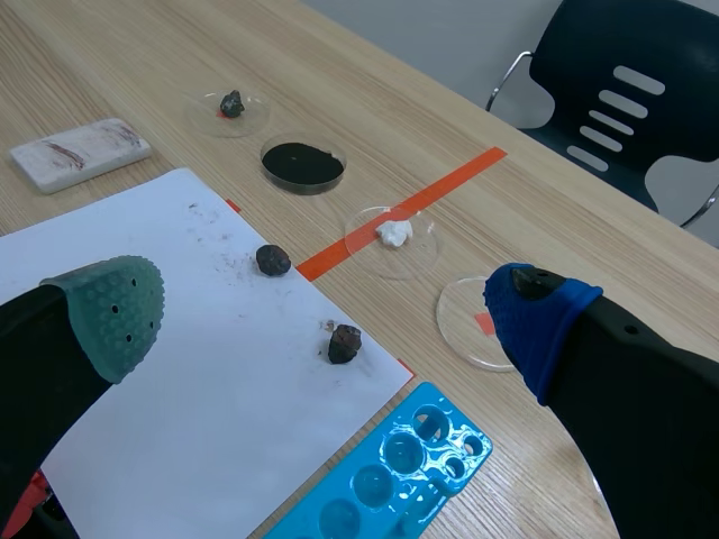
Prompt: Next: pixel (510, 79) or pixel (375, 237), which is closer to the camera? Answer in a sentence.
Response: Between pixel (510, 79) and pixel (375, 237), the one closer to the camera is pixel (375, 237).

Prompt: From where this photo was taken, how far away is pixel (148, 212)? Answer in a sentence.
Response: The depth of pixel (148, 212) is 0.385 metres.

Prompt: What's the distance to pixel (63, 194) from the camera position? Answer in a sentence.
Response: From where the picture was taken, pixel (63, 194) is about 0.383 metres away.

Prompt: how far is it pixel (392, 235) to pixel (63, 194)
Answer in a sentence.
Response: The actual distance between pixel (392, 235) and pixel (63, 194) is close to 0.294 metres.

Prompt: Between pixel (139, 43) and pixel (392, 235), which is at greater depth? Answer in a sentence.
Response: Between pixel (139, 43) and pixel (392, 235), the more distant from the lens is pixel (139, 43).

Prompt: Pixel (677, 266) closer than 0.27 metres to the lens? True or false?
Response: False.

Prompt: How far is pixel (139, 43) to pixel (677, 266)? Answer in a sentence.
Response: As the crow flies, pixel (139, 43) to pixel (677, 266) is 0.698 metres.

